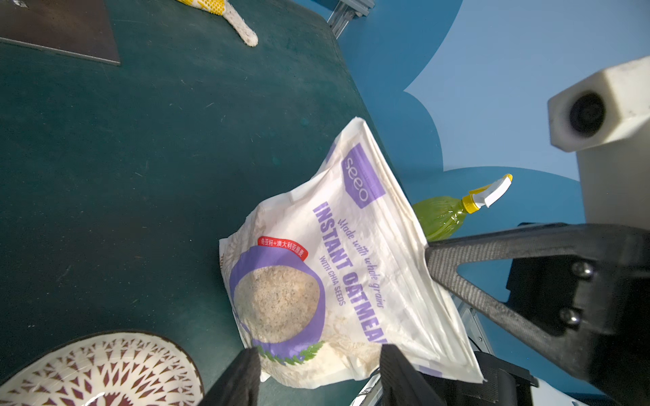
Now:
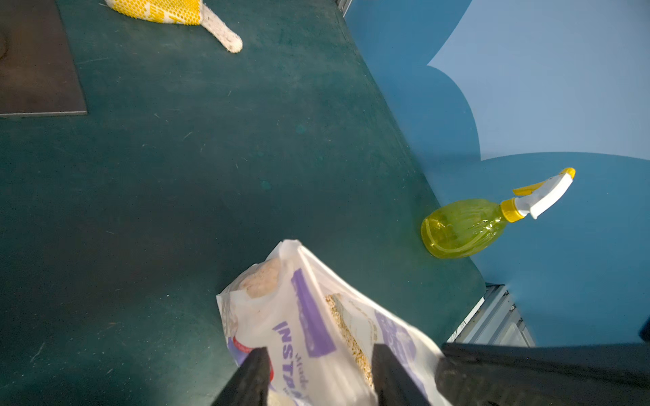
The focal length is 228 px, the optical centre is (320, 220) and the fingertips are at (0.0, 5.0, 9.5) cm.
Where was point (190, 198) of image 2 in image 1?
[211, 158]
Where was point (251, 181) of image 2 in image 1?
[263, 155]
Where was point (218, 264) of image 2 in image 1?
[234, 219]
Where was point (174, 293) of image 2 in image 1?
[196, 238]
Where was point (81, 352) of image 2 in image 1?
[108, 280]
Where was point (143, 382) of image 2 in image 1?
[166, 316]
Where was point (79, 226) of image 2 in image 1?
[109, 163]
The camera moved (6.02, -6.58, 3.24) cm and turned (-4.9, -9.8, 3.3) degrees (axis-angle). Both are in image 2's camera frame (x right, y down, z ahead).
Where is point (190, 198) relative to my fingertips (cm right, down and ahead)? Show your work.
In image 1: (211, 158)
Lens distortion: small
Corrected for the turn = (211, 158) rotated by (4.9, 9.8, -3.3) degrees = (250, 146)
Shift in x = 250 - 190 = 60 px
Pixels from centre = 250 - 320 = -70 px
Depth = (focal length · move right - pixels from centre · move ahead) / shift = (228 · 6.02 - (-70) · 3.24) / 60 = (1372.56 - (-226.8)) / 60 = 1599.36 / 60 = 26.7 cm
Right of the camera = (x - centre x) · depth / focal length = (190 - 320) · 26.7 / 228 = -15.2 cm
Down from the camera = (y - centre y) · depth / focal length = (198 - 220) · 26.7 / 228 = -2.6 cm
From the fingertips = (right, down, depth) - fingertips = (-15.2, -2.6, 26.7) - (0.0, 5.0, 9.5) = (-15.2, -7.6, 17.2) cm
Between the fingers? no
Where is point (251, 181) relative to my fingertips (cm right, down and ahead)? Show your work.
In image 1: (263, 155)
Lens distortion: small
Corrected for the turn = (263, 155) rotated by (4.9, 9.8, -3.3) degrees = (298, 138)
Shift in x = 298 - 251 = 47 px
Pixels from centre = 298 - 320 = -22 px
Depth = (focal length · move right - pixels from centre · move ahead) / shift = (228 · 6.02 - (-22) · 3.24) / 47 = (1372.56 - (-71.28)) / 47 = 1443.84 / 47 = 30.7 cm
Right of the camera ≈ -9.4 cm
Down from the camera ≈ -4.8 cm
From the fingertips = (right, down, depth) - fingertips = (-9.4, -4.8, 30.7) - (0.0, 5.0, 9.5) = (-9.4, -9.8, 21.2) cm
Between the fingers? no
